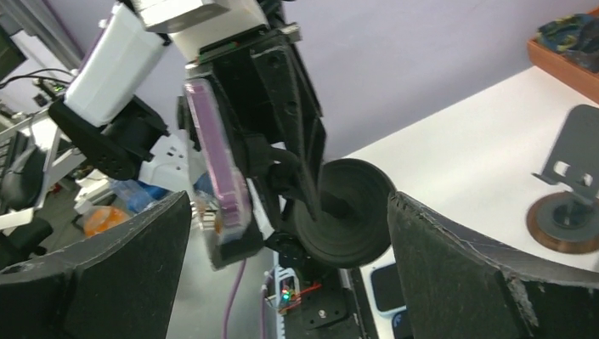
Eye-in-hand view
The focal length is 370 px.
Question: Tell me how far it is between the surface at (x=289, y=168) and the surface at (x=438, y=243).
A) 25 millimeters
B) 162 millimeters
C) 87 millimeters
D) 47 millimeters
Answer: B)

Question: Tell me how far into the scene the surface at (x=238, y=52) sits, measured from the camera.
A) 107 millimeters
B) 229 millimeters
Answer: B)

Question: Measured from the camera, is the surface at (x=438, y=337) farther than the surface at (x=289, y=168)?
A) No
B) Yes
Answer: A)

Question: If you measured straight from the surface at (x=238, y=52) to the surface at (x=228, y=41) with a ruler, what would you get?
A) 13 millimeters
B) 57 millimeters
C) 28 millimeters
D) 117 millimeters
Answer: A)

Question: camera distance: the surface at (x=228, y=41) less than the surface at (x=548, y=77)?
A) No
B) Yes
Answer: B)

Question: Say the depth of the surface at (x=438, y=243).
A) 161 millimeters
B) 98 millimeters
Answer: B)

Question: Find the distance between the surface at (x=337, y=312) and the camera.
A) 1075 millimeters
B) 530 millimeters
Answer: B)

